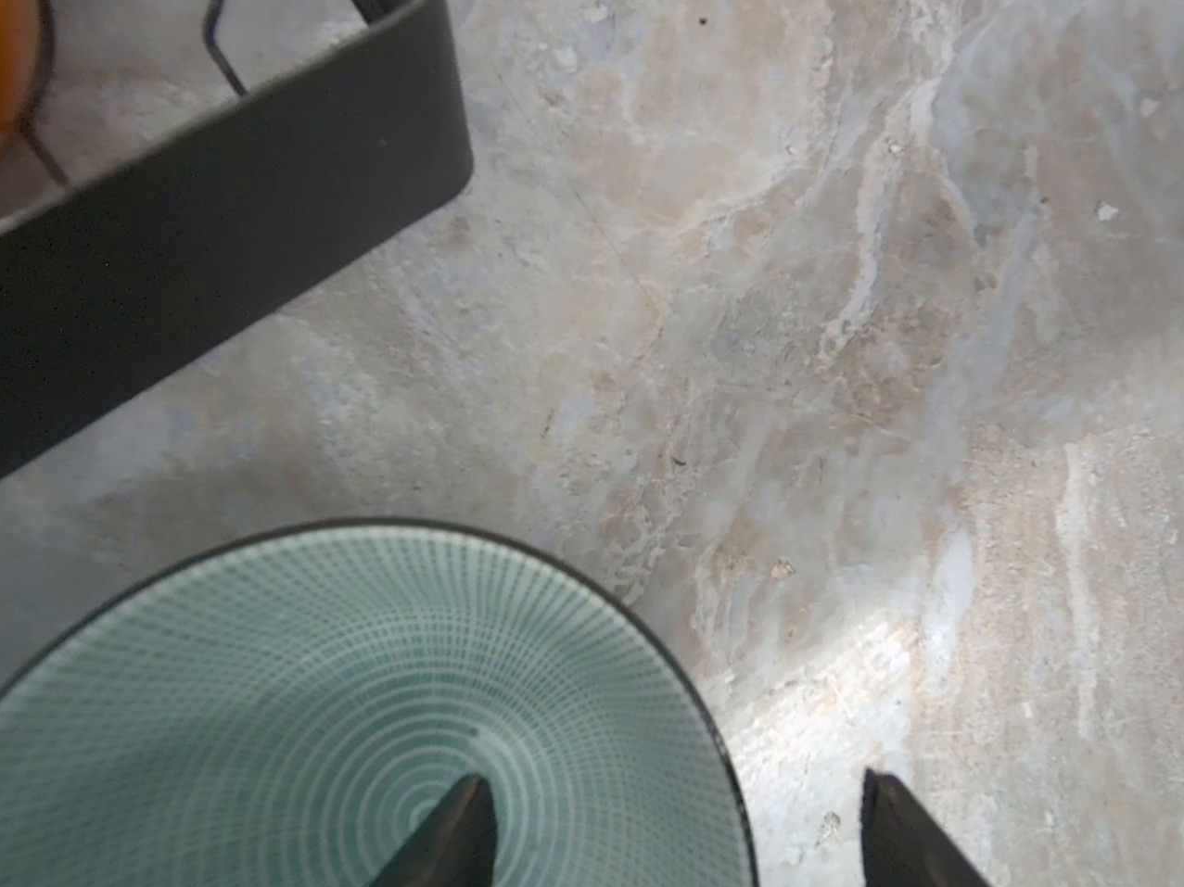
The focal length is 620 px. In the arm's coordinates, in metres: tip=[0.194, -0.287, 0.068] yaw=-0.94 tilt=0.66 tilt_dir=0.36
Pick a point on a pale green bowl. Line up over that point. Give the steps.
Pale green bowl: pixel (290, 758)
Spot straight below the gripper: (638, 716)
Gap right in the picture ≈ -0.067 m
Gap up in the picture ≈ 0.000 m
Picture right, in the arm's axes = (cos(yaw), sin(yaw)) = (cos(-0.94), sin(-0.94)) = (0.590, -0.808)
Picture up, in the arm's axes = (-sin(yaw), cos(yaw)) = (0.808, 0.590)
Move = gap right · picture right + gap up · picture up = -0.067 · (0.590, -0.808) + 0.000 · (0.808, 0.590) = (-0.040, 0.054) m
New position = tip + move = (0.194, -0.287) + (-0.040, 0.054) = (0.154, -0.233) m
Length of the move = √((-0.040)² + 0.054²) = 0.067 m
Lined up already (within 0.02 m)? 0.067 ≥ 0.02, so no
